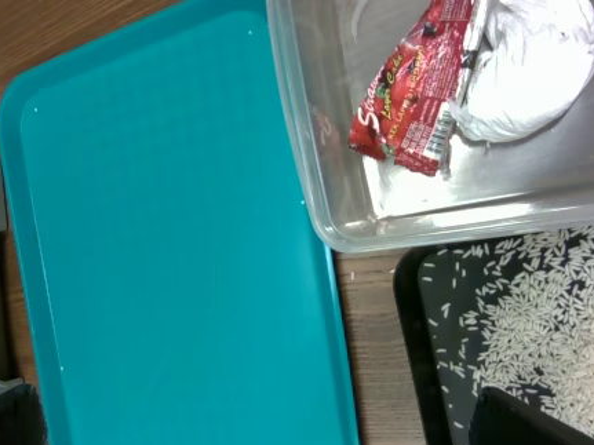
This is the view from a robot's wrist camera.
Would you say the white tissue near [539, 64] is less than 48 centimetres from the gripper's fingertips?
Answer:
yes
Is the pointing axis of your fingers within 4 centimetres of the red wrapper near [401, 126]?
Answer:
no
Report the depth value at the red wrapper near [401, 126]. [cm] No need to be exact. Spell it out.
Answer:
twenty-seven centimetres
